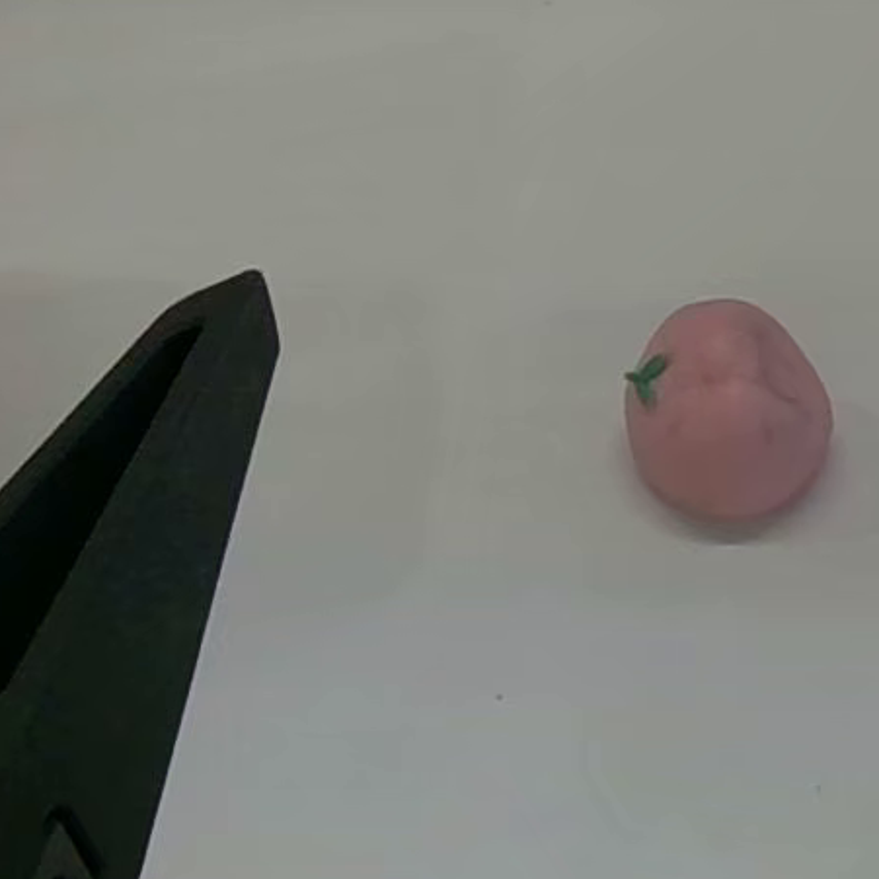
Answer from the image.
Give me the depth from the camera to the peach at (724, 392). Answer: about 442mm
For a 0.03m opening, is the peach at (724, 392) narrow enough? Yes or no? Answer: no
